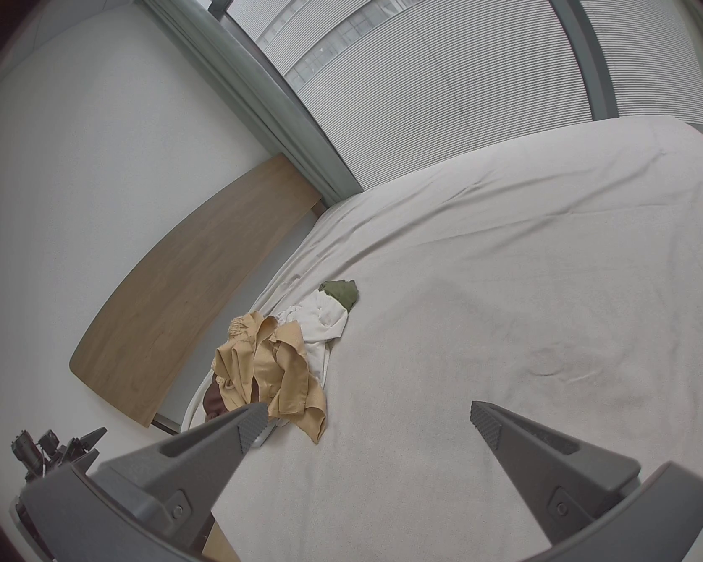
| depth to the point at (402, 105) | 889 millimetres. |
| depth to the point at (454, 257) | 400 millimetres. |
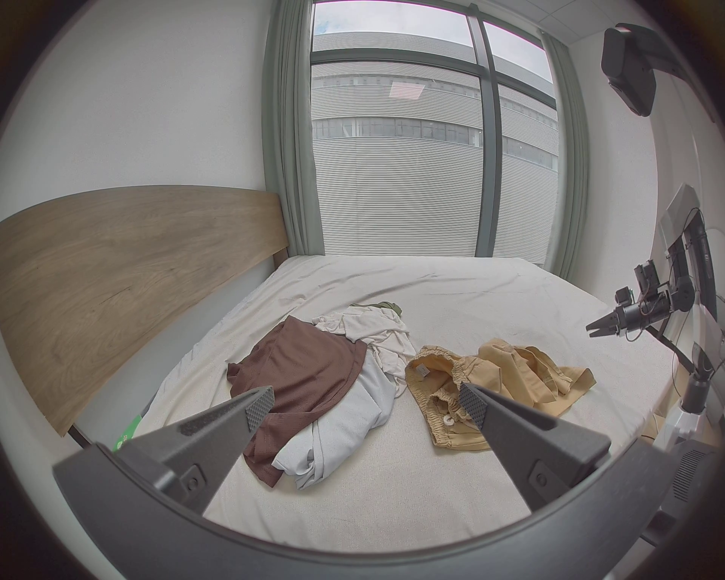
| depth to the point at (353, 346) | 473 millimetres. |
| depth to the point at (361, 368) | 411 millimetres. |
